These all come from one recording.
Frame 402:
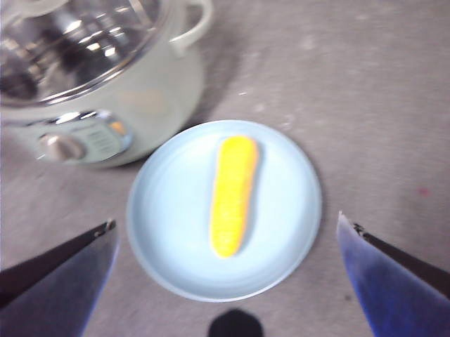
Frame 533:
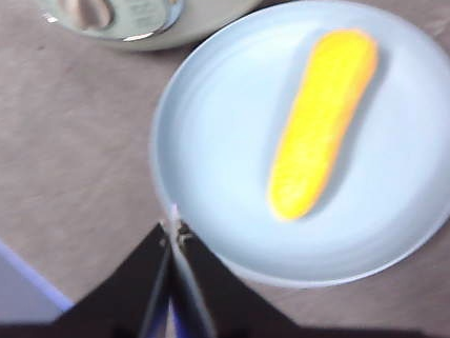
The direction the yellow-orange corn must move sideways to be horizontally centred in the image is left.
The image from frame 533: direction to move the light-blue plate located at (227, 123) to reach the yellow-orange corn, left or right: right
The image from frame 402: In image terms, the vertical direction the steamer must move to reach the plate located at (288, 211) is down.
